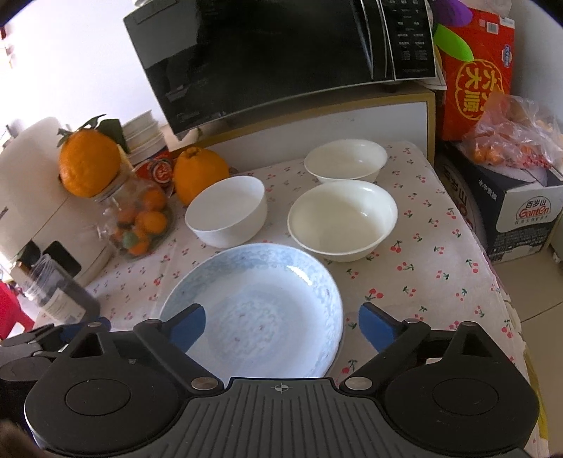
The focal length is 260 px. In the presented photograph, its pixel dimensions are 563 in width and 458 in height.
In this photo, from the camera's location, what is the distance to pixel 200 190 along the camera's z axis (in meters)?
0.384

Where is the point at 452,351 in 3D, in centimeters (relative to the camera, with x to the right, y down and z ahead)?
(5.2, 3.3, 6.3)

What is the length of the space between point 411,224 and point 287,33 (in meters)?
0.310

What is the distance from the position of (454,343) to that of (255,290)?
0.689ft

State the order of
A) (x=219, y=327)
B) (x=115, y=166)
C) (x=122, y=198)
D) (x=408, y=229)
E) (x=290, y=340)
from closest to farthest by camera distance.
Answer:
1. (x=290, y=340)
2. (x=219, y=327)
3. (x=408, y=229)
4. (x=115, y=166)
5. (x=122, y=198)

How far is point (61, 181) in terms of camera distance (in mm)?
301

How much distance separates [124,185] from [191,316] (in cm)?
31.6

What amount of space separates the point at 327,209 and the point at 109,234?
0.325 m

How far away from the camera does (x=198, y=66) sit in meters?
0.312

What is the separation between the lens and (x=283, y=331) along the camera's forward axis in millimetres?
227

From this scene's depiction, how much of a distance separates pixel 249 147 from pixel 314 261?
0.306m

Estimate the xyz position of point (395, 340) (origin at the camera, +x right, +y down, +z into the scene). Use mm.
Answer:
(37, 32, 76)

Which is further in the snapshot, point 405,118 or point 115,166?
point 405,118

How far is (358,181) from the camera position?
0.963ft

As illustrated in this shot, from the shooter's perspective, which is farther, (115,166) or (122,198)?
(122,198)

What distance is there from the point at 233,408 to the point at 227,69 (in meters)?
0.405

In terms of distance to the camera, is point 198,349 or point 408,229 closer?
point 198,349

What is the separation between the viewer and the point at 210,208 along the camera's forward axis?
362 mm

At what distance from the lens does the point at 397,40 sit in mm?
268

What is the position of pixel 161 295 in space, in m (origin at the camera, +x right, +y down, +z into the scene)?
(-0.156, 0.066, 0.309)

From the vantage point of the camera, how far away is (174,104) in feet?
1.150

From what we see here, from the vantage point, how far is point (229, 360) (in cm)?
22.0

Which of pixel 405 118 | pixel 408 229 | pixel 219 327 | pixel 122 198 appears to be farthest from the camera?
pixel 405 118
